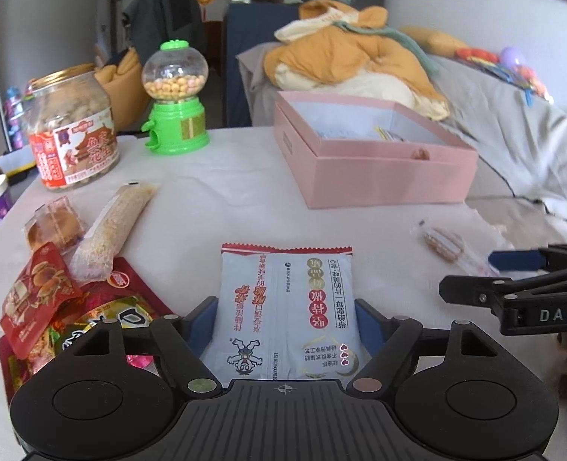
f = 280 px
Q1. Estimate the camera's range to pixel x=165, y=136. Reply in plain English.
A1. Relative to the camera, pixel x=165, y=136 sits at a depth of 31.5 centimetres.

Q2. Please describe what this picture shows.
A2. A black gripper is positioned at a white table bearing assorted packaged snacks, a plastic jar, a green candy dispenser and a pink box, with a second gripper partly visible at the right and fabric items in the background.

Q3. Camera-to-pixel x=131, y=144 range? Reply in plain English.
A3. Relative to the camera, pixel x=131, y=144 sits at a depth of 35.5 centimetres.

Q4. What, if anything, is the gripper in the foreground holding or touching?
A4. It is holding a pale blue-and-white packet with red edges between its fingers.

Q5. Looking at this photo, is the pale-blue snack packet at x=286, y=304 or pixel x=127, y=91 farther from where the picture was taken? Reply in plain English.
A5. From the camera's viewpoint, the farther of the pale-blue snack packet at x=286, y=304 and pixel x=127, y=91 is pixel x=127, y=91.

